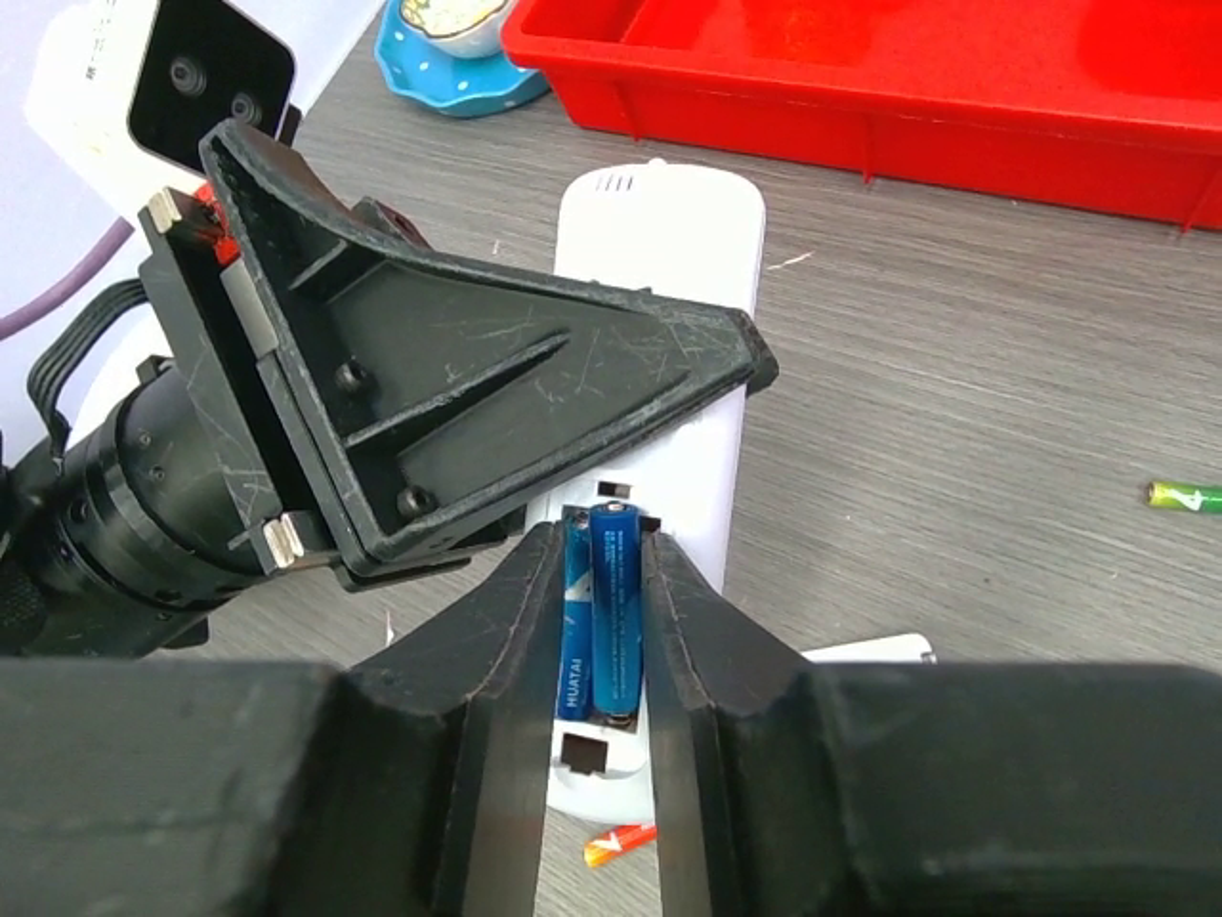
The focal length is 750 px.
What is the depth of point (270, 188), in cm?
15.1
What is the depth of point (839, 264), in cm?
38.8
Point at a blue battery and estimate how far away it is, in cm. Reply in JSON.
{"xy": [613, 520], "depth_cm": 14.4}
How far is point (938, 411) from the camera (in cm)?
34.4
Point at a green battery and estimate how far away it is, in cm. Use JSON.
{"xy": [1165, 495], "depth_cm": 29.5}
